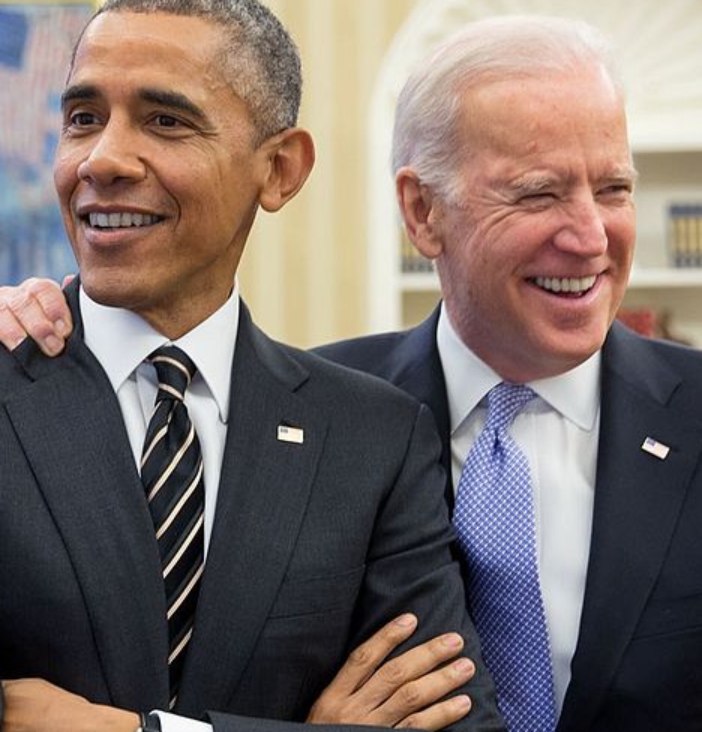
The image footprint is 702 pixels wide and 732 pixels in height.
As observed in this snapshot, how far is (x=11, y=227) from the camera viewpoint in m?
6.83

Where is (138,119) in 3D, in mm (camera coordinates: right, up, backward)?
(-179, 207, -1726)

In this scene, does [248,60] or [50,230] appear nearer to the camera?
[248,60]

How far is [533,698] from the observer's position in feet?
6.17

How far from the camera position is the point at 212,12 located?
175 cm

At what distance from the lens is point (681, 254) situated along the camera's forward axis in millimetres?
6752

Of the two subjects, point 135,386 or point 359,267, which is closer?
point 135,386

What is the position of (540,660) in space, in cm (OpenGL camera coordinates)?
(18, -28, -188)

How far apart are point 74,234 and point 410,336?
0.50 m

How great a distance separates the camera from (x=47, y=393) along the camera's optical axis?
1696 mm

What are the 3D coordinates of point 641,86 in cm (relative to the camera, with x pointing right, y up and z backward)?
(97, 93, -682)

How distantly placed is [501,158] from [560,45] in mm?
115

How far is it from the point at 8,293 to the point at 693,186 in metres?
5.37

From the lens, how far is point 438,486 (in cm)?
183

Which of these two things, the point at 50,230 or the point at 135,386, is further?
the point at 50,230

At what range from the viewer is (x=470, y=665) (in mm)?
1719

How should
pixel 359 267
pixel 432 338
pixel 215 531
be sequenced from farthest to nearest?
pixel 359 267 → pixel 432 338 → pixel 215 531

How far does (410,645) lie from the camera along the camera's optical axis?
1724 millimetres

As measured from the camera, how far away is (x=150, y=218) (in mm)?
1719

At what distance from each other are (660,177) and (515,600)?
17.2 ft

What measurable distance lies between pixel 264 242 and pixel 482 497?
16.0ft

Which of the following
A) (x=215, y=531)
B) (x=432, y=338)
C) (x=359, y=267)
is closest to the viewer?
(x=215, y=531)

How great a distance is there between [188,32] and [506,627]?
621mm
